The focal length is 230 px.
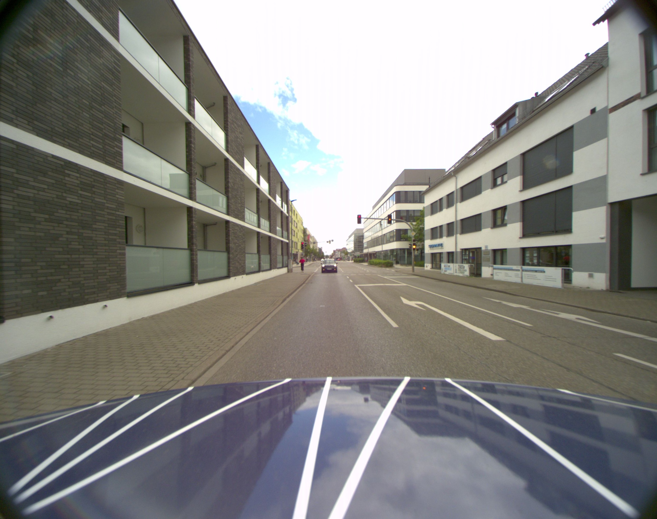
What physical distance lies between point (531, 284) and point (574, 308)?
198 inches

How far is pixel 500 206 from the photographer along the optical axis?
15.3 m

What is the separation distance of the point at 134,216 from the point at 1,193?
15.3 ft

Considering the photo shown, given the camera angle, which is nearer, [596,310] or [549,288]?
[596,310]

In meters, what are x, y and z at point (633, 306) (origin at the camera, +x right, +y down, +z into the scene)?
(9.13, 1.34, 6.95)

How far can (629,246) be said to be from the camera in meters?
9.09

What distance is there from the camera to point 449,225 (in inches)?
879

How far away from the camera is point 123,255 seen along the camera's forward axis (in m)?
5.45

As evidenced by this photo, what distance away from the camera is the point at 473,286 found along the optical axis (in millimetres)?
12472

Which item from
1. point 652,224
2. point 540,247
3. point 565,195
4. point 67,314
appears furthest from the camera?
point 540,247

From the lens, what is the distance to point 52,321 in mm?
3961

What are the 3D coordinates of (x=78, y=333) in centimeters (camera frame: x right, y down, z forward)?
(-475, 136, 437)

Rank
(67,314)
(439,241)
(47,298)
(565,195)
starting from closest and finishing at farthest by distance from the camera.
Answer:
(47,298)
(67,314)
(565,195)
(439,241)

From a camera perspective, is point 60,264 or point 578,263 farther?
point 578,263

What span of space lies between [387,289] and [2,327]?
37.6 feet

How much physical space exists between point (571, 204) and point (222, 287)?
16.5 m

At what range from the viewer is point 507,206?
1496 cm

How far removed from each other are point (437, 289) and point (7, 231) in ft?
43.4

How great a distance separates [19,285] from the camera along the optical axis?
140 inches

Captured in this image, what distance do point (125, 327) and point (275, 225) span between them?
1488cm

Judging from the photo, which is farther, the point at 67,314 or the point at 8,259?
the point at 67,314

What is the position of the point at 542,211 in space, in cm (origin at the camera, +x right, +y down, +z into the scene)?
(1141, -271, 1237)

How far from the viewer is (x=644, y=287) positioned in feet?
29.9
